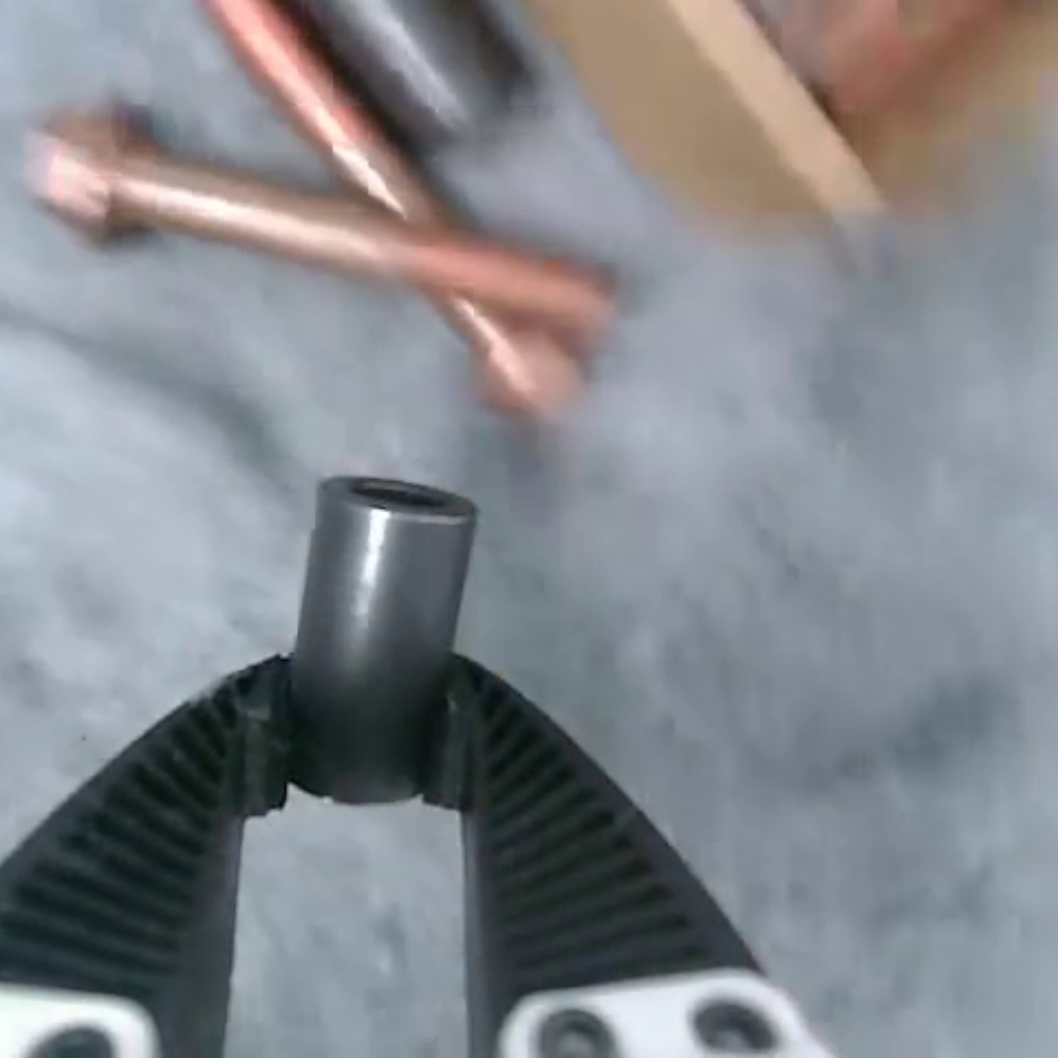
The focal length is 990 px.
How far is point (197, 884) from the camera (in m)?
0.091
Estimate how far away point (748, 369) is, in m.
0.156
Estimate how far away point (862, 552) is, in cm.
16.2
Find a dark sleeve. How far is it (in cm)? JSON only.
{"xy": [386, 607], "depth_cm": 11.4}
